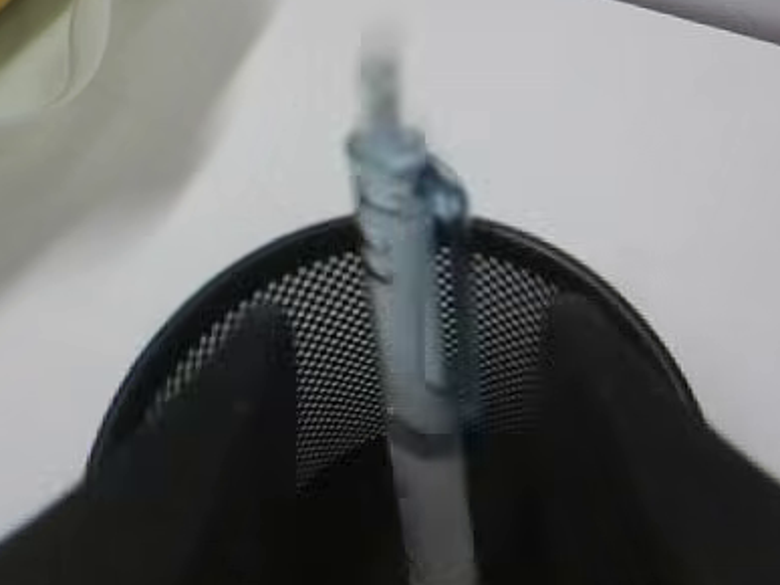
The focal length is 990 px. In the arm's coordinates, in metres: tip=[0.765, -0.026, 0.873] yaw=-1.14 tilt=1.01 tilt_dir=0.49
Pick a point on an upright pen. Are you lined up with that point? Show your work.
Upright pen: pixel (426, 410)
Where the gripper would land if lowered straight down: (425, 405)
Offset right in the picture ≈ 0.000 m
Offset up in the picture ≈ 0.000 m
Picture right, in the arm's axes = (cos(yaw), sin(yaw)) = (cos(-1.14), sin(-1.14)) = (0.418, -0.909)
Picture up, in the arm's axes = (-sin(yaw), cos(yaw)) = (0.909, 0.418)
Move = offset right × picture right + offset up × picture up = 0.000 × (0.418, -0.909) + 0.000 × (0.909, 0.418) = (0.000, 0.000) m
Goal = tip + move = (0.765, -0.026) + (0.000, 0.000) = (0.765, -0.026) m
Distance to move = √(0.000² + 0.000²) = 0.000 m
Lined up (within 0.02 m)? 0.000 < 0.02, so yes
